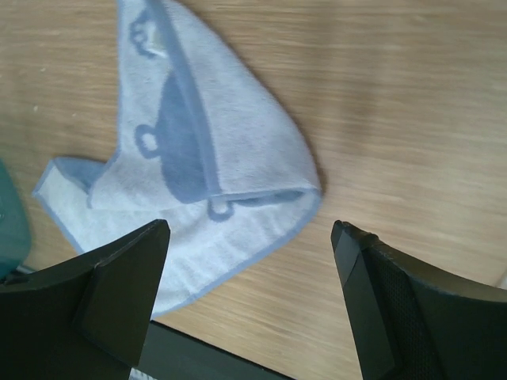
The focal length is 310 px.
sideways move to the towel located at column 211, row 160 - 39 mm left
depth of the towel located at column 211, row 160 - 298 mm
